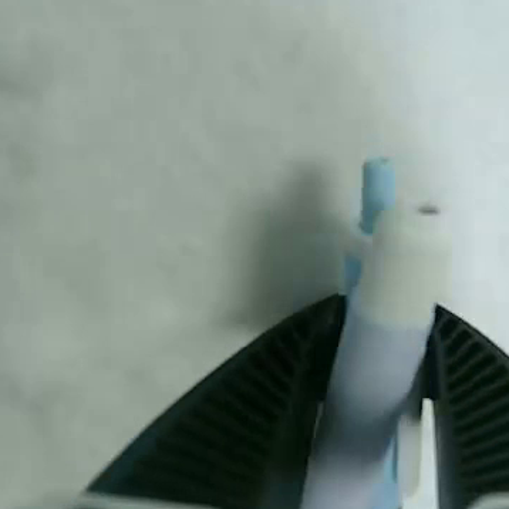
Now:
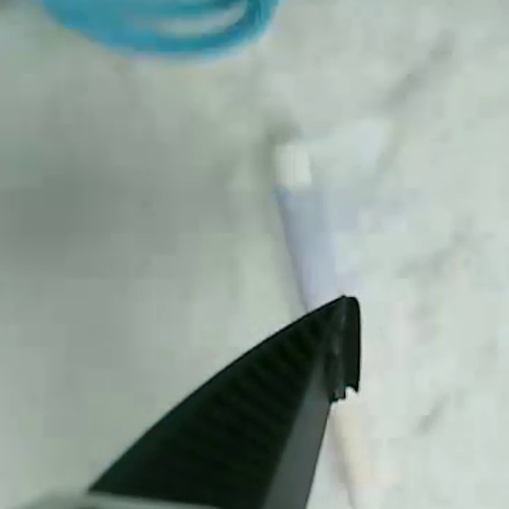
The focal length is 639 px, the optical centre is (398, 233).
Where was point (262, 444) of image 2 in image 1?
on the gripper
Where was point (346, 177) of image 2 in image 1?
out of view
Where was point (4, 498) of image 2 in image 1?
out of view
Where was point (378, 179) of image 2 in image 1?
out of view
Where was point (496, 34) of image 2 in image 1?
out of view
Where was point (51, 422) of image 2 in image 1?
out of view
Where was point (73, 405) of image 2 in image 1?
out of view
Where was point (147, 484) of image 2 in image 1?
on the gripper
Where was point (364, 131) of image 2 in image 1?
out of view
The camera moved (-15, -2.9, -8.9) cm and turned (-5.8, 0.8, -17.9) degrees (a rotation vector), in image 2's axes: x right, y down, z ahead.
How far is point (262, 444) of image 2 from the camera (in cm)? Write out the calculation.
Same point in image 1: it moves with the camera, so can't triangulate
Depth ~ 9.4 cm
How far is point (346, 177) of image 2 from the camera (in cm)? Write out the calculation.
Same point in image 1: out of view, so can't triangulate
Depth ~ 19.2 cm
